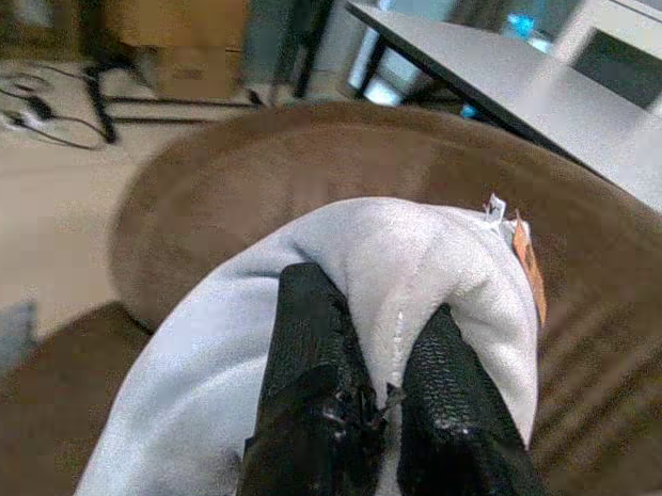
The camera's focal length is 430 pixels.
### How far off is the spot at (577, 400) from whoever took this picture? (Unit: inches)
16.1 in

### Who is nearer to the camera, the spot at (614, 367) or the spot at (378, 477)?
The spot at (378, 477)

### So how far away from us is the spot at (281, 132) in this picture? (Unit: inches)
19.0 in

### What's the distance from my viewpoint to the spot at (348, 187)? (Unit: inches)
19.4 in

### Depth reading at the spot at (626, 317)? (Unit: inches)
15.9 in

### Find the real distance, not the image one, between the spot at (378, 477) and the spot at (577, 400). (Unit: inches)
16.8 in

